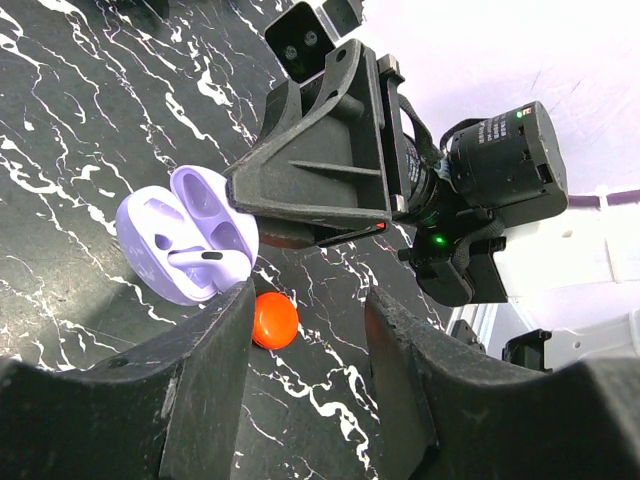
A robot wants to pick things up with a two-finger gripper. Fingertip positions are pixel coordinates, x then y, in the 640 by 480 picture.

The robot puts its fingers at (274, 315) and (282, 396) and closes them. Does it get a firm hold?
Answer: No

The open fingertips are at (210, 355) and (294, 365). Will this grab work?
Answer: No

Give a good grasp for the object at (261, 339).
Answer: [[259, 282], [280, 360]]

